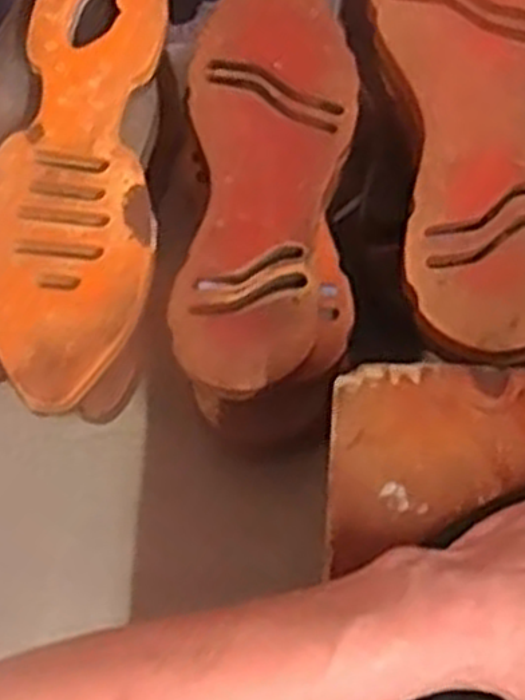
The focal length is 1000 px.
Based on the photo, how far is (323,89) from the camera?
0.595 metres

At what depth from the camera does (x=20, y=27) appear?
0.627 metres

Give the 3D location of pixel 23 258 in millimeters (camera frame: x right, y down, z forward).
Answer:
(-133, -51, 556)

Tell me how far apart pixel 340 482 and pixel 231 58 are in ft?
0.949

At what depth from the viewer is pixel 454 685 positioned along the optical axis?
0.371 metres

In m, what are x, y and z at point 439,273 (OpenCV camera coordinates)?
(0.095, -0.041, 0.536)

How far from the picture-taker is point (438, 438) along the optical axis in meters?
0.457

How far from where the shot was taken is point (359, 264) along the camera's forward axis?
665 millimetres

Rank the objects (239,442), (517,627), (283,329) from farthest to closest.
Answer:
1. (239,442)
2. (283,329)
3. (517,627)

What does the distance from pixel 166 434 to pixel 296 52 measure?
25.3 centimetres

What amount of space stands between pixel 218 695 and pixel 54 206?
1.023ft

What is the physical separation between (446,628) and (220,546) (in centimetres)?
28.0

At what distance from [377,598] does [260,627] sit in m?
0.046

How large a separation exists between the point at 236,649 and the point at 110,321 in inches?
9.12

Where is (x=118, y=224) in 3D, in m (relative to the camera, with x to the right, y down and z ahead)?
(-0.081, -0.071, 0.559)

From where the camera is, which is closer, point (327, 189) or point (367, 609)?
point (367, 609)

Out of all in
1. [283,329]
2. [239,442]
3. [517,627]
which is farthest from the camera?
[239,442]

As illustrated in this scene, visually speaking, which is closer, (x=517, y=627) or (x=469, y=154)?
(x=517, y=627)

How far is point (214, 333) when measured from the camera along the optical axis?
0.538 m

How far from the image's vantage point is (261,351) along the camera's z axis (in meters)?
0.536

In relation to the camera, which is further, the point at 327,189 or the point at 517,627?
the point at 327,189

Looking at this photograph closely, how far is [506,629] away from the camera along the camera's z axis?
37.0cm

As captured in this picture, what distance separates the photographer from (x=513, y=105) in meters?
0.572
